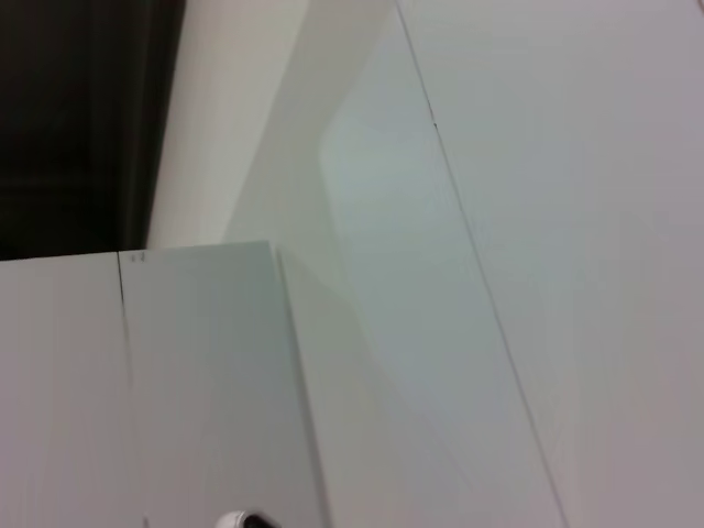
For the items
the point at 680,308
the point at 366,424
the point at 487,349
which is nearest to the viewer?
the point at 680,308

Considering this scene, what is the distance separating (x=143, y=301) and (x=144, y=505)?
0.376m

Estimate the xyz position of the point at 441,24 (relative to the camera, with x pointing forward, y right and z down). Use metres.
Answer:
(0.800, 0.098, -0.288)

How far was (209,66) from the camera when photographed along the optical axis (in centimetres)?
196.1

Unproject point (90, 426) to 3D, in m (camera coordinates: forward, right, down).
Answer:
(1.208, -0.483, 0.289)

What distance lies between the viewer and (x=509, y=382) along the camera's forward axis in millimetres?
714

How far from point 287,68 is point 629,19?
86.8 centimetres

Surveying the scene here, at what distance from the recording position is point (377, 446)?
3.285 ft

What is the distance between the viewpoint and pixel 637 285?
568 millimetres

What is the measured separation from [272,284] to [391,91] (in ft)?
1.867

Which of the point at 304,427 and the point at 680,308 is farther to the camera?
the point at 304,427

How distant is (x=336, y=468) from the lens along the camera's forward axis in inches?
45.66

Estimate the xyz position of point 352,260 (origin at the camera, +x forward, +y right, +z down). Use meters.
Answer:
(1.066, -0.011, -0.009)

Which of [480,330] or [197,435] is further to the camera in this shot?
[197,435]

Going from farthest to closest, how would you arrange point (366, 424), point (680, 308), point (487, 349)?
point (366, 424) > point (487, 349) > point (680, 308)

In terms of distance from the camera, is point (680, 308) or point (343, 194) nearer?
point (680, 308)

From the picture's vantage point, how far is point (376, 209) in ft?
3.213

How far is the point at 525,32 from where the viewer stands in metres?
0.675

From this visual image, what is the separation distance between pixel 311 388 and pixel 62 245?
169.99 inches

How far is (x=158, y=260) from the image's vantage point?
1.346m

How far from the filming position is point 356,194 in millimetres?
1044

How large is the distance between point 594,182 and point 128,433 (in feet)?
3.129

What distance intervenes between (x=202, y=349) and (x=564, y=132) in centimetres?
87.0
